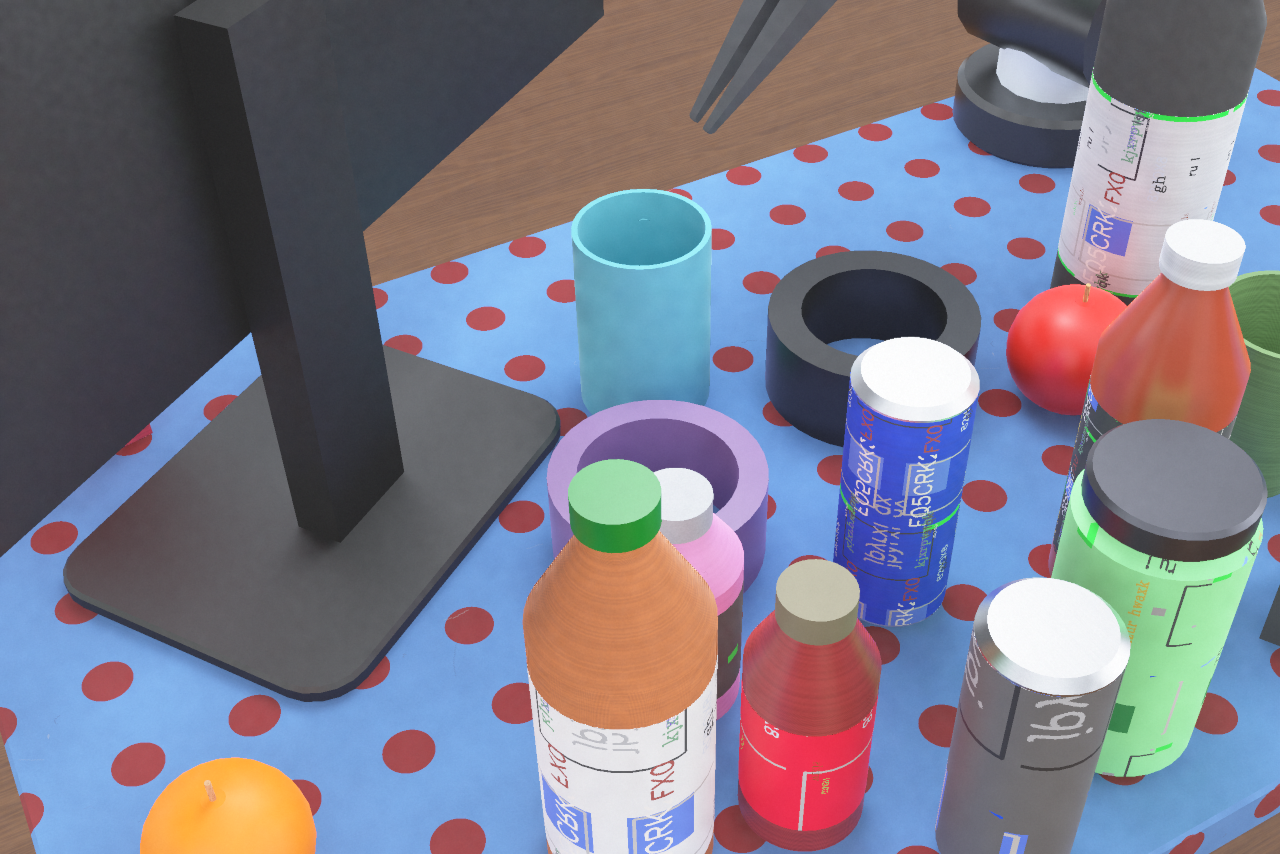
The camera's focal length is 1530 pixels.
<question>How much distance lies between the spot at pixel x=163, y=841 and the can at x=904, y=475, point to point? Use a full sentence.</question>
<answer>The distance of the spot at pixel x=163, y=841 from the can at x=904, y=475 is about 32.3 centimetres.</answer>
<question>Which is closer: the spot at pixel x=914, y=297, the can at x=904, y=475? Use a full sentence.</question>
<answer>Between the spot at pixel x=914, y=297 and the can at x=904, y=475, the one closer to the camera is the can at x=904, y=475.</answer>
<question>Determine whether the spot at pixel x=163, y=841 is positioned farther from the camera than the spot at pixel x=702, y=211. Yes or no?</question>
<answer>no</answer>
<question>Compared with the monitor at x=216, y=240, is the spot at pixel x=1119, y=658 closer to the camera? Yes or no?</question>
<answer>yes</answer>
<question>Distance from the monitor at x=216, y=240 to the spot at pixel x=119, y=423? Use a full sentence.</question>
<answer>The distance of the spot at pixel x=119, y=423 from the monitor at x=216, y=240 is about 8.5 centimetres.</answer>
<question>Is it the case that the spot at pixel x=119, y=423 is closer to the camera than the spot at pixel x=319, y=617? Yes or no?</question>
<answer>yes</answer>
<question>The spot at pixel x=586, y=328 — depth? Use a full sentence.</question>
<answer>From the viewpoint of this photo, the spot at pixel x=586, y=328 is 77.8 centimetres away.</answer>
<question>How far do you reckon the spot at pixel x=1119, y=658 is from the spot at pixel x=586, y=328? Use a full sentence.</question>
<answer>The spot at pixel x=1119, y=658 and the spot at pixel x=586, y=328 are 34.7 centimetres apart.</answer>
